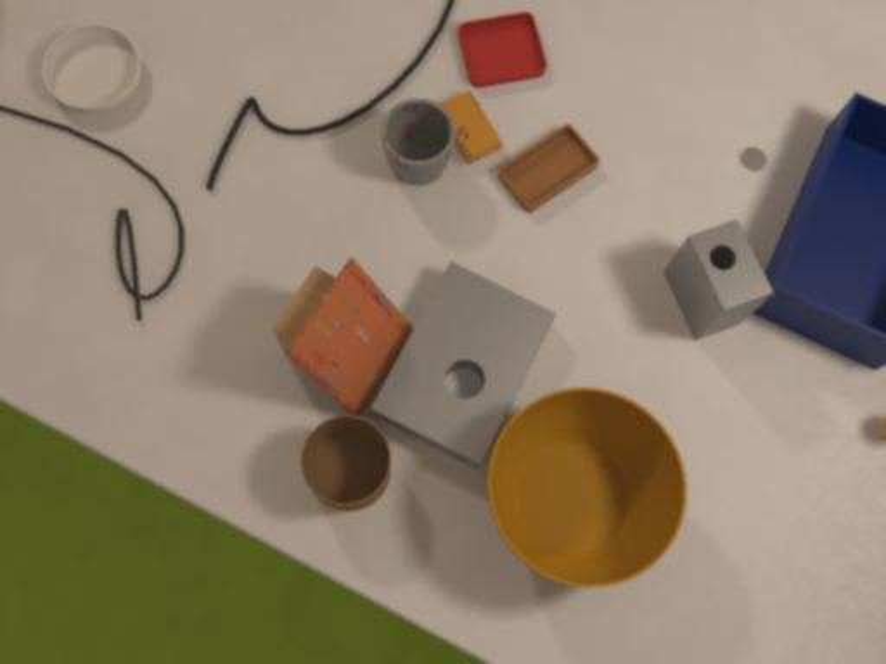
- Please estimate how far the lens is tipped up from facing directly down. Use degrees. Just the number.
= 17
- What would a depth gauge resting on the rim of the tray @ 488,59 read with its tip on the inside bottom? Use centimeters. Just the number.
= 0.8
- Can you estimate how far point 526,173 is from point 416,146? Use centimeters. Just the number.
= 9.4
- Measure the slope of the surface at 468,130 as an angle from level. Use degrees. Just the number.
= 0
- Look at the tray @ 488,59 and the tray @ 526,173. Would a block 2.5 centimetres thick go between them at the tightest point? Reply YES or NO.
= YES
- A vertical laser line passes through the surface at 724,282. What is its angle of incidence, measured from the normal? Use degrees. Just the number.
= 1
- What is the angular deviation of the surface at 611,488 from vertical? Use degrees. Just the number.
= 90
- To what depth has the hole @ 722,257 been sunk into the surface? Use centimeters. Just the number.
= 3.3
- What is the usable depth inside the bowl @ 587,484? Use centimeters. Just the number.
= 6.3
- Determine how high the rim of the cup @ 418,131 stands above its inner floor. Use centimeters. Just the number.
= 4.7
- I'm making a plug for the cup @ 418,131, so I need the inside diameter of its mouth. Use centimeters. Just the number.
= 5.1
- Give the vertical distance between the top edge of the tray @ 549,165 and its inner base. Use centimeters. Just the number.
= 0.8
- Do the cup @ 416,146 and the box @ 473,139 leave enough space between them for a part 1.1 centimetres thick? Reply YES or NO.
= NO
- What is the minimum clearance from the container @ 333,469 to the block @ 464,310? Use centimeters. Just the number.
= 1.2
